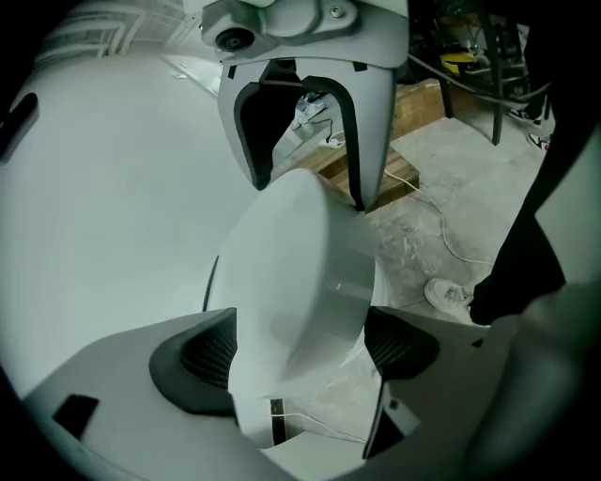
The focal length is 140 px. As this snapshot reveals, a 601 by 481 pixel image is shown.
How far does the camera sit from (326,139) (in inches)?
36.83

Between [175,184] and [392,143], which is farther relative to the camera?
[392,143]

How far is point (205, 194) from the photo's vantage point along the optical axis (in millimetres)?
764

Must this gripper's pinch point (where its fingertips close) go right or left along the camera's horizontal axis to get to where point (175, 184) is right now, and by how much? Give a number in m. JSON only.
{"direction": "left", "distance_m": 0.713}

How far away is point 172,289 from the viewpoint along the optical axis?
1.482 ft

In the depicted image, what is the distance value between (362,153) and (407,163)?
834 millimetres

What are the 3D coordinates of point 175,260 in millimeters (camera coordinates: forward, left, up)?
(508, 564, -92)

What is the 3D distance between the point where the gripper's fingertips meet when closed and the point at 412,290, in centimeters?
60.4

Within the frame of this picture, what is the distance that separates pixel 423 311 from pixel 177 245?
1.112 m

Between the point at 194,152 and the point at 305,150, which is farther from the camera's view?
the point at 305,150

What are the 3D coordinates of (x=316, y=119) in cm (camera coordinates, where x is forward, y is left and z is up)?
(117.5, -15.5, 121.5)

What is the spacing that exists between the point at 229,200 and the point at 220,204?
92mm

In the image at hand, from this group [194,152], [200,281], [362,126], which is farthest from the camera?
[194,152]

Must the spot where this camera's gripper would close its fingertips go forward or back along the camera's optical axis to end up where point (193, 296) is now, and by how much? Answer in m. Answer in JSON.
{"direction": "forward", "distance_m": 0.410}

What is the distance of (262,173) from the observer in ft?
0.398

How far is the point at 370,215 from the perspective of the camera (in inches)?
29.15

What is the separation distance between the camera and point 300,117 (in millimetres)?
1514

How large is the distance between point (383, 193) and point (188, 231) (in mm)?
1016

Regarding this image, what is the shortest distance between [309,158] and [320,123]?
395 millimetres

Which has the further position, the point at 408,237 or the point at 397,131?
the point at 397,131

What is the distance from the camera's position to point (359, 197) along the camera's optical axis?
0.093m

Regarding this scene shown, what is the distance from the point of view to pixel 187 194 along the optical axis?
661 millimetres

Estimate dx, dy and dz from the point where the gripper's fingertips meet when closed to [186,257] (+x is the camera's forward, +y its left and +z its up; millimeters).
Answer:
(448, 548, -30)

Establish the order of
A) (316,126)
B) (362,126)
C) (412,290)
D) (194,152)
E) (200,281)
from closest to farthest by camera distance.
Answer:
(362,126) → (412,290) → (200,281) → (194,152) → (316,126)

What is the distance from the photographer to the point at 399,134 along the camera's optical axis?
80.6 centimetres

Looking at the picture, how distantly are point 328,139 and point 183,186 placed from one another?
3.378 feet

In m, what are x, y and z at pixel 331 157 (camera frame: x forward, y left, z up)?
(0.900, -0.206, 0.579)
